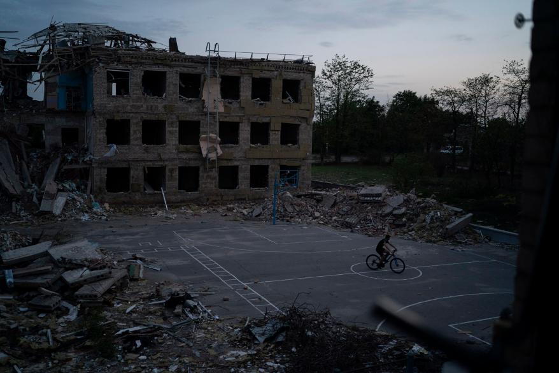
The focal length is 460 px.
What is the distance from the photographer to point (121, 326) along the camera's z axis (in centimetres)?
1252

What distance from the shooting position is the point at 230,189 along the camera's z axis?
36.7 metres

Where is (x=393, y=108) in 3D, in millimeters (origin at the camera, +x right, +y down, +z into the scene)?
(18135, -12395, 73812)

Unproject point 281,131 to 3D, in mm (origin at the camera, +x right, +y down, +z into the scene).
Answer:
(140, -4876, 40719)

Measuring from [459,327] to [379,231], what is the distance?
14029 mm

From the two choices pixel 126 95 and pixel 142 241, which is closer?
pixel 142 241

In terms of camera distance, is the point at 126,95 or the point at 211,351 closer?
the point at 211,351

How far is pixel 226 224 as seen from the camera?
29.2 m

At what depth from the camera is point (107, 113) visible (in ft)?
107

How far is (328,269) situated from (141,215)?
16.0m

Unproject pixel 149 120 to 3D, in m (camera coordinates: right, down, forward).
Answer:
(-10.39, -5.26, 37.09)

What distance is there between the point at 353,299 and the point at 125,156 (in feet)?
75.9

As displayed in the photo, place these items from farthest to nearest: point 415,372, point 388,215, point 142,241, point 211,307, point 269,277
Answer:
point 388,215 → point 142,241 → point 269,277 → point 211,307 → point 415,372

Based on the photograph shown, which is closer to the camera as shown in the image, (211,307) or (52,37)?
(211,307)

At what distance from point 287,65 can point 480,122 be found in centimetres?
2167

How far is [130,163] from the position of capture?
110 ft

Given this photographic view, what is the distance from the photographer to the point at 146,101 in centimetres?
3362

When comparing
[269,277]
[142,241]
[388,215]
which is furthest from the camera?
[388,215]

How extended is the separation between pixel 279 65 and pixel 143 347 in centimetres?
2922

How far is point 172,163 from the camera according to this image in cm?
3472

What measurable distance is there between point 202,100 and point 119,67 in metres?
6.25

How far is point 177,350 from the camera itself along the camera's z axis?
11281 millimetres

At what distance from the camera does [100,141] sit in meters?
32.6
